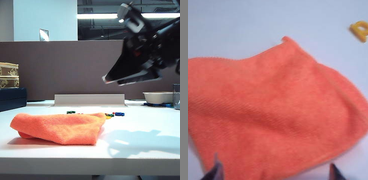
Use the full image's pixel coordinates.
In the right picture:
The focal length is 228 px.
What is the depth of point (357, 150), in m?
0.21
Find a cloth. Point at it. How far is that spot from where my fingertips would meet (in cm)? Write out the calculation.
Where the fingertips would meet: at (275, 166), depth ≈ 9.6 cm
Cloth: at (268, 112), depth ≈ 20.1 cm
Forward = object depth - fingertip depth = 20.1 - 9.6 = 10.5 cm
Right of the fingertips ≈ -1.6 cm
Down from the fingertips ≈ -0.6 cm
Total distance = √(forward² + right² + down²) = √(10.5² + (-1.6)² + (-0.6)²) = 10.6 cm
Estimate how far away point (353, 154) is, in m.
0.21
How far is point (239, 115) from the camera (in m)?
0.21
